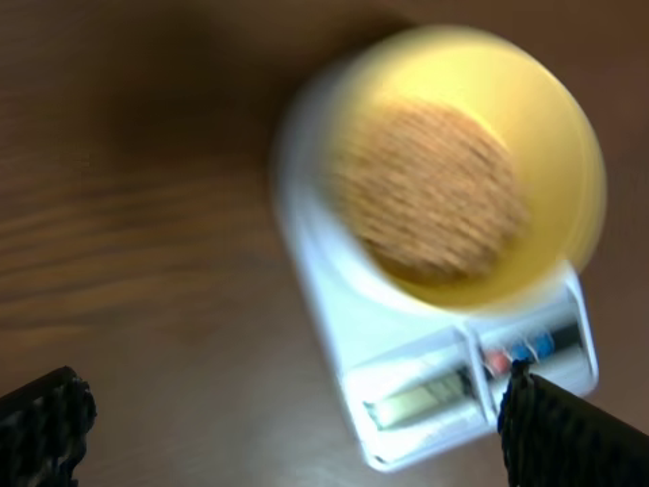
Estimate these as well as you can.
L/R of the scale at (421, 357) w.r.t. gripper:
right
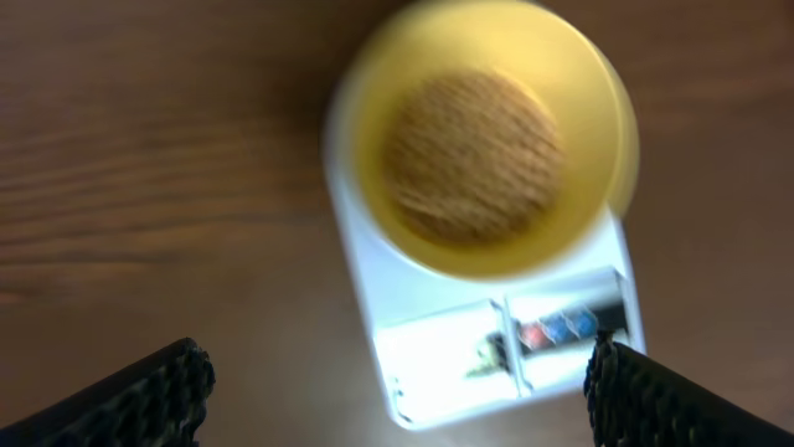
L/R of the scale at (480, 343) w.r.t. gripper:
right
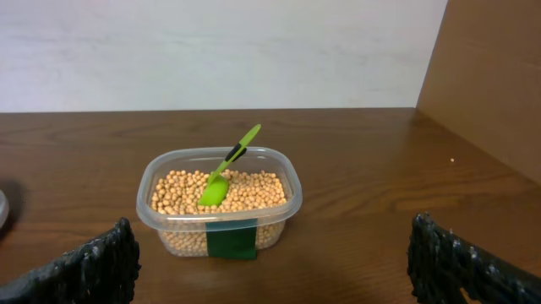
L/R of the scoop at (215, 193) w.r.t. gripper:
left
